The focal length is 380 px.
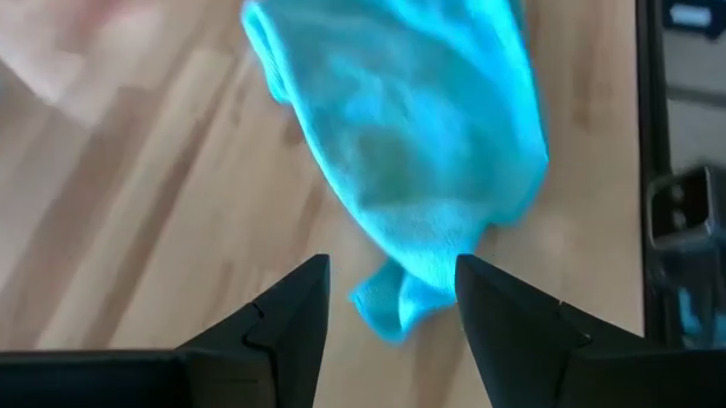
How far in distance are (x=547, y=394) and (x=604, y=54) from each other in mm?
340

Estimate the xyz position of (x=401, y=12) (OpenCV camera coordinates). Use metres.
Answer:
(0.031, -0.153, 0.302)

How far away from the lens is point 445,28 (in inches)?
11.59

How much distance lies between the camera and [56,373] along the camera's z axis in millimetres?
34

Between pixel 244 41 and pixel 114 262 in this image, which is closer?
pixel 114 262

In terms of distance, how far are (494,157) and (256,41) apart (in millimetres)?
199

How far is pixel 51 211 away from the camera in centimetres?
26.4

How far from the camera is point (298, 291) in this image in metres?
0.079

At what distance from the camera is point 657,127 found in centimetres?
28.5

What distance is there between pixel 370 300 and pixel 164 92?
23.3cm

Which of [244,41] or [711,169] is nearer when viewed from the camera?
[711,169]

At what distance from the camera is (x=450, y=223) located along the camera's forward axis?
23.4cm

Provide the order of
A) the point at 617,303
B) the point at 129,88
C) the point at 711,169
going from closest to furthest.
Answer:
1. the point at 711,169
2. the point at 617,303
3. the point at 129,88

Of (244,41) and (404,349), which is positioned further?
(244,41)

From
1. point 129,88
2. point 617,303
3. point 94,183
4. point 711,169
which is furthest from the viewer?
point 129,88

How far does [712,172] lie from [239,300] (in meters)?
0.286

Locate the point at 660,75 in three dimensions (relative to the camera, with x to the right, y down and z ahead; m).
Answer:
(0.240, -0.104, 0.303)

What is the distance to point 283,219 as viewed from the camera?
0.857 ft

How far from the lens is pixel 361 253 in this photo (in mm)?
251

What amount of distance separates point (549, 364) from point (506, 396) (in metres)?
0.020

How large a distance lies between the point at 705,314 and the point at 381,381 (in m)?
0.183

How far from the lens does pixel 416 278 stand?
23.1cm

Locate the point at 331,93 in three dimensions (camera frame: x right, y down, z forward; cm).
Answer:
(-2.3, -7.9, 27.1)
